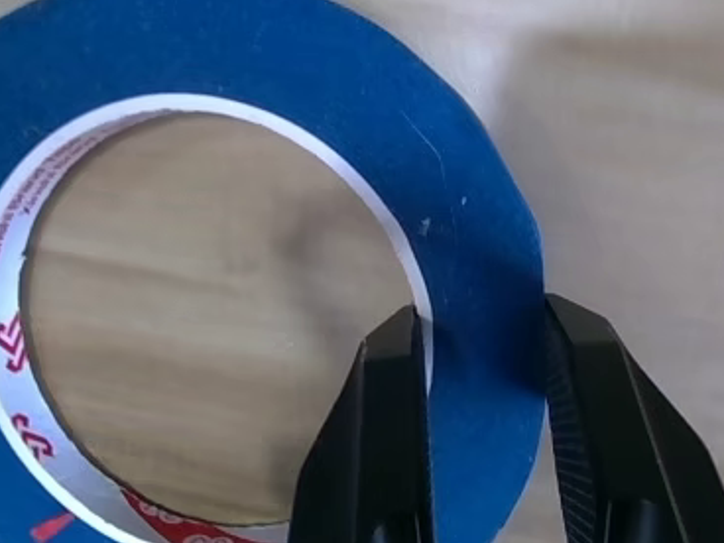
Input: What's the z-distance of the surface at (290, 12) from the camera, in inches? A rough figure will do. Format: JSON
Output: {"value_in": 6}
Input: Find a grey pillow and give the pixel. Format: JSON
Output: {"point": null}
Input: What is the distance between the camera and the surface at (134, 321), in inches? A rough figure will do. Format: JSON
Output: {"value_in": 7}
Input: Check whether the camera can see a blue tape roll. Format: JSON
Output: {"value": true}
